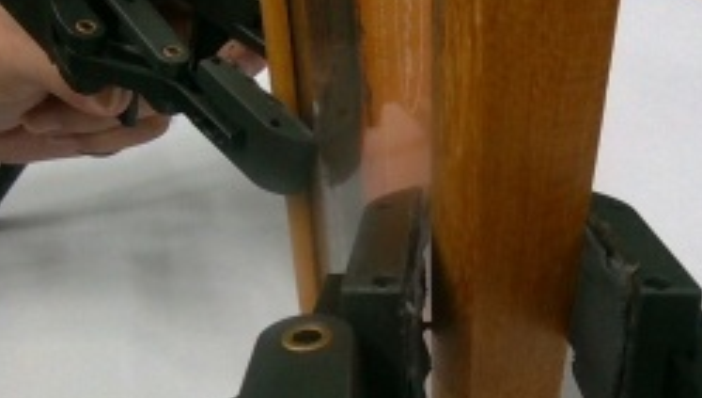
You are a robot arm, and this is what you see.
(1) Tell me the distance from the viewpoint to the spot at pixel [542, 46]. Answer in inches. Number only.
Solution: 2.7
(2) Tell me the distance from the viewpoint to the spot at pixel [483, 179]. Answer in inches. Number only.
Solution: 2.9
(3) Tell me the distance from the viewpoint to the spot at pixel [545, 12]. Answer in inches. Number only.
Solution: 2.6
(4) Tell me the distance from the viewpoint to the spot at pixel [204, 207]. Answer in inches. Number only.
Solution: 13.5
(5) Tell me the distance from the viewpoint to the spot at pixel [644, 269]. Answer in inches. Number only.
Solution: 2.8
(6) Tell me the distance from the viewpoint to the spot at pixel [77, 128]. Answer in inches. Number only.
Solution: 9.9
